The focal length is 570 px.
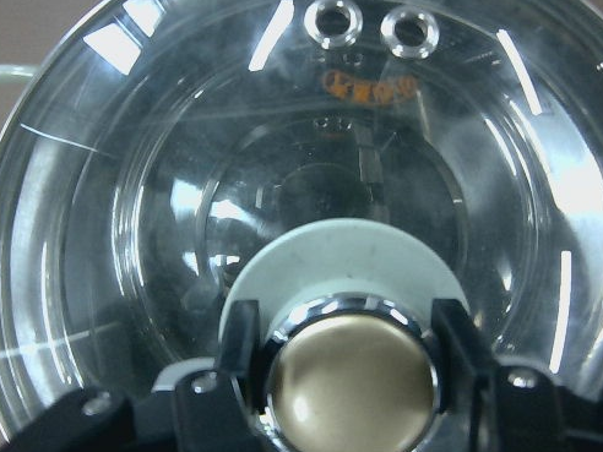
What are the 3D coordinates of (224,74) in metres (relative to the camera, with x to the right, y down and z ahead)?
(-0.025, -0.050, 0.187)

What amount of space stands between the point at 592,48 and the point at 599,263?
2.82 inches

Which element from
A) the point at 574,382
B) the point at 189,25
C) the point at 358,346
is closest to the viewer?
the point at 358,346

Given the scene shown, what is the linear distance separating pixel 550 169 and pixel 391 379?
0.101 metres

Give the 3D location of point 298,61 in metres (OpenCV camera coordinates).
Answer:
(-0.001, -0.053, 0.184)

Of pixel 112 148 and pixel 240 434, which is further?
pixel 112 148

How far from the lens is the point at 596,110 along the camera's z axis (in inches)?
6.84

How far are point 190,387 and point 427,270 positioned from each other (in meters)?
0.070

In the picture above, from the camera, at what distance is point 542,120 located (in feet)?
0.600

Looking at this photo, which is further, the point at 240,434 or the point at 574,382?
the point at 574,382

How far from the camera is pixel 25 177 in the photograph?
7.15 inches

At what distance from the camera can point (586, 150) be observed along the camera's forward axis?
18.1cm

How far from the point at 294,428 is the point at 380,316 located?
0.104ft

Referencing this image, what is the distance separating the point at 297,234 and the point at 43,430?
7.5 cm

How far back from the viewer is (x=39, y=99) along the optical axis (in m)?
0.174

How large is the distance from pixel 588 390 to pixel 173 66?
176 mm

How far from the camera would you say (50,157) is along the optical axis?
183 mm

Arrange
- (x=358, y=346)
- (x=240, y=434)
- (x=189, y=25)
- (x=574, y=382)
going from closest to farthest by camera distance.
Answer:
(x=240, y=434) < (x=358, y=346) < (x=189, y=25) < (x=574, y=382)

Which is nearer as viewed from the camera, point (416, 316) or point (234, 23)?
point (416, 316)

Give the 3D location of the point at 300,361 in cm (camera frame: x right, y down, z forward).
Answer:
(0.0, 3.0, 13.0)

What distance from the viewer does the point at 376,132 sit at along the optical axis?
19.6cm

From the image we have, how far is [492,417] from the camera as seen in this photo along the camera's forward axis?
3.98 inches

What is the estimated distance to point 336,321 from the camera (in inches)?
5.11
